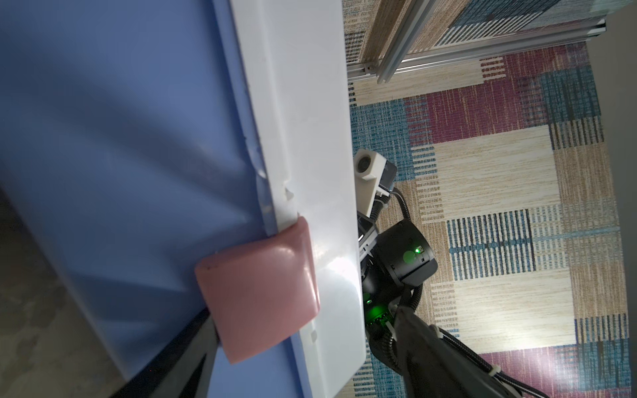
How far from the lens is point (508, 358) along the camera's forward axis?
2.003 ft

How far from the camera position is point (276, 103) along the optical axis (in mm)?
76

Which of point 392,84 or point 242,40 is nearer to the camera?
point 242,40

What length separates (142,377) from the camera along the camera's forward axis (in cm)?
6.0

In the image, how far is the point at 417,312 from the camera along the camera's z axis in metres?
0.63

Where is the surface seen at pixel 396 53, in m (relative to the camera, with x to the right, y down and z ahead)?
(0.193, -0.277, 0.473)

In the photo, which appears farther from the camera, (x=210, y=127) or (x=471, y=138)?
(x=471, y=138)

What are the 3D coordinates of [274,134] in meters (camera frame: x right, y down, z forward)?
(-0.011, -0.019, 0.078)

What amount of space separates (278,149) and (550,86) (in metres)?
0.88

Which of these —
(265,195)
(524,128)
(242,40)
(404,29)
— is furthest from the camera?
(524,128)

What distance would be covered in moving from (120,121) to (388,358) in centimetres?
31.4

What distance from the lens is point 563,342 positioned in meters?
0.60

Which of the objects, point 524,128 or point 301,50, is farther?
point 524,128

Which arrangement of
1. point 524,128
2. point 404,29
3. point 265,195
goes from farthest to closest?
point 524,128, point 404,29, point 265,195

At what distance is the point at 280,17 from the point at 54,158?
0.249ft

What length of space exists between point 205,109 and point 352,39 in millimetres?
553

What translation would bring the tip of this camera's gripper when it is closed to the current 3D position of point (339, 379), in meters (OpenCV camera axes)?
(0.022, 0.059, 0.045)

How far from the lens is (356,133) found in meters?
0.64

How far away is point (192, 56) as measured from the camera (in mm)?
63

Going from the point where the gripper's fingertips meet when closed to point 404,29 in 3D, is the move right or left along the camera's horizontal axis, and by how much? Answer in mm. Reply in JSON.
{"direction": "right", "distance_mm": 186}

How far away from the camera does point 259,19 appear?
0.06 meters

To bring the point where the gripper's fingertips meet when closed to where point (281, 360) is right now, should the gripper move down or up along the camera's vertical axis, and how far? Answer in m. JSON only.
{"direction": "down", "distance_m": 0.028}

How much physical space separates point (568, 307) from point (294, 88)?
3.063 ft

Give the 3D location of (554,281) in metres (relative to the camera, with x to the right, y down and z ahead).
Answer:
(0.669, 0.224, 0.597)

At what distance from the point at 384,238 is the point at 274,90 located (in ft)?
0.83

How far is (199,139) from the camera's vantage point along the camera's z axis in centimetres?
7.2

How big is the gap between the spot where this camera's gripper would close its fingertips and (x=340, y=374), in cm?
7.5
